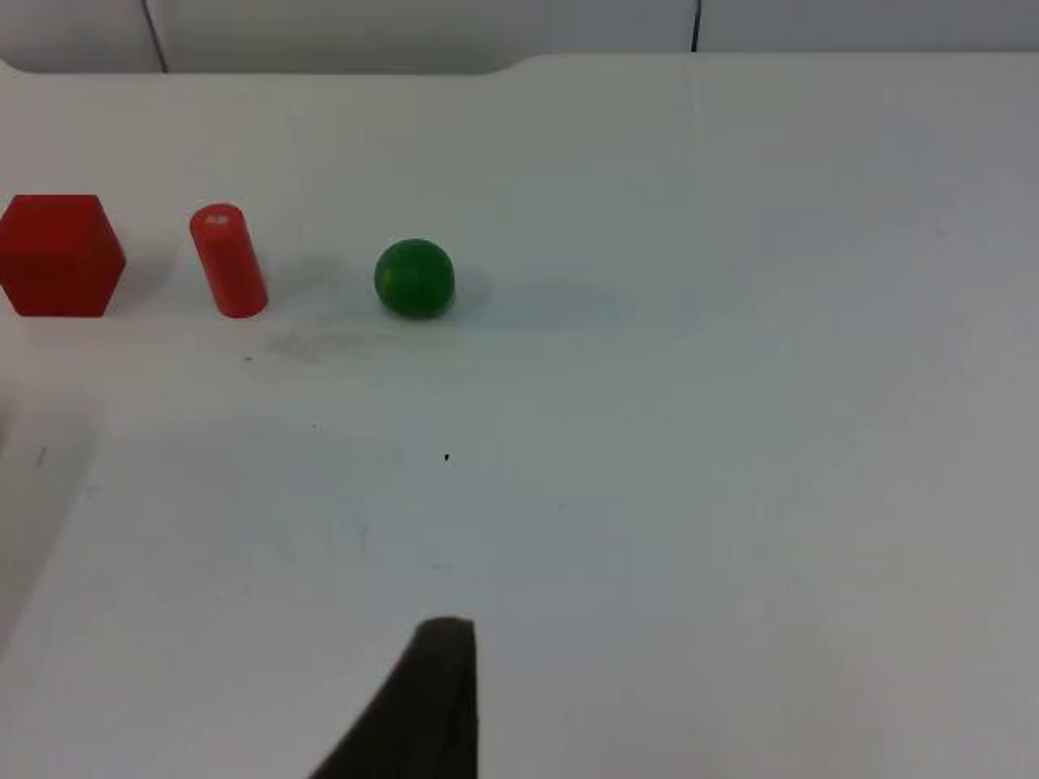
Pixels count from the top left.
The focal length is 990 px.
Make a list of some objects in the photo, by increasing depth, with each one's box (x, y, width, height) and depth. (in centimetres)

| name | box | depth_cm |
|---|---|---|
| red cylinder | [190, 203, 78, 115] | 52.1 |
| red cube | [0, 195, 125, 121] | 53.2 |
| green ball | [373, 239, 82, 79] | 53.6 |

